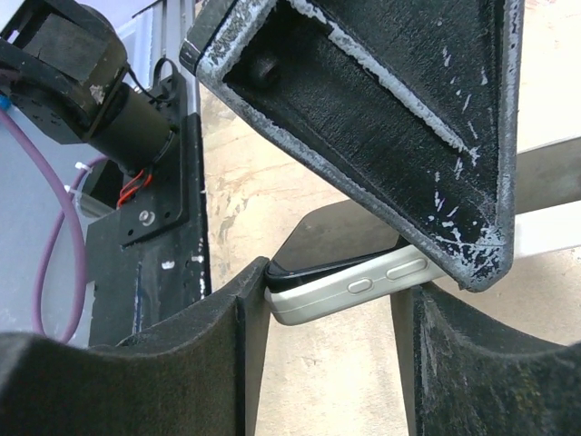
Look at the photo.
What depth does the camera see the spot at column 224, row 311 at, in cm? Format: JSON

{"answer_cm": 9.3}

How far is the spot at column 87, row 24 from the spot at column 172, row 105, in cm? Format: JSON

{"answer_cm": 12.7}

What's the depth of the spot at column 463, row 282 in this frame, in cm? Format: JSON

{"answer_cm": 9.0}

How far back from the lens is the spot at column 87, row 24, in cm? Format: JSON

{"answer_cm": 29.7}

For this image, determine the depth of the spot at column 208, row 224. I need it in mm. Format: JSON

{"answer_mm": 336}

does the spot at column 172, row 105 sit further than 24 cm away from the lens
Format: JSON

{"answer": true}

